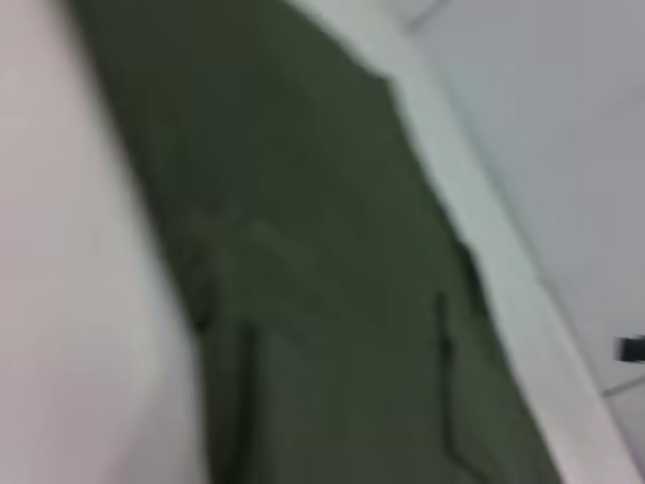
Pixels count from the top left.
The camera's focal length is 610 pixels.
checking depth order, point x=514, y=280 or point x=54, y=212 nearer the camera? point x=54, y=212
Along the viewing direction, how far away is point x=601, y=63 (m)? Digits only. 0.946
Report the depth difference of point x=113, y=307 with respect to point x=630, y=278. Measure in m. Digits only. -0.599
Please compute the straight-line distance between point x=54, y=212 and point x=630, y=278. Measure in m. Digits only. 0.818
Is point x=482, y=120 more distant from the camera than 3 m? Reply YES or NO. NO
